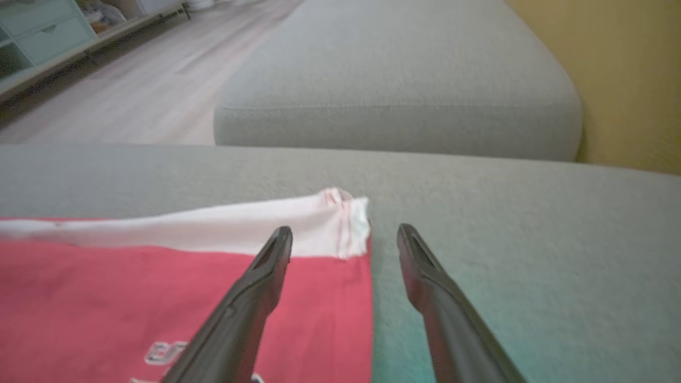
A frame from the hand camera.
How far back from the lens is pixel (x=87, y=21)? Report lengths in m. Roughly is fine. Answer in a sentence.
Seen from the camera, pixel (x=87, y=21) lies at a depth of 1.57 m.

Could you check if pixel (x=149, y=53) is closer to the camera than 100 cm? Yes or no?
No

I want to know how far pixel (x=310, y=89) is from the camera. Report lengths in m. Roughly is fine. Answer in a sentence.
Pixel (x=310, y=89) sits 0.37 m from the camera.

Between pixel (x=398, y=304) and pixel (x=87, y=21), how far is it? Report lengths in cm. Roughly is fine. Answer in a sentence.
The real-world distance between pixel (x=87, y=21) and pixel (x=398, y=304) is approximately 254 cm.

